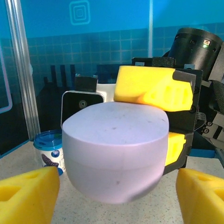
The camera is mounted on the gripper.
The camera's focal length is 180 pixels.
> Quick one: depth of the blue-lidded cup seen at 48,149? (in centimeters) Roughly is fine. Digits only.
47
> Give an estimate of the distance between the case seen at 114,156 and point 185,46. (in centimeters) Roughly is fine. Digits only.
20
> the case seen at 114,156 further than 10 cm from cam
no
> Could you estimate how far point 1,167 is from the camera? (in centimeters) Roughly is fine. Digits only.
56
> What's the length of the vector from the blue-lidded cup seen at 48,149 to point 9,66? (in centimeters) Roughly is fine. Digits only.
41
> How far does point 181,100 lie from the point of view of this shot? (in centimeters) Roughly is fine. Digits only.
12
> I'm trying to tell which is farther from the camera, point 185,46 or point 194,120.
point 185,46
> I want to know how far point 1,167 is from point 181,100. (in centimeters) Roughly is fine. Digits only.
62
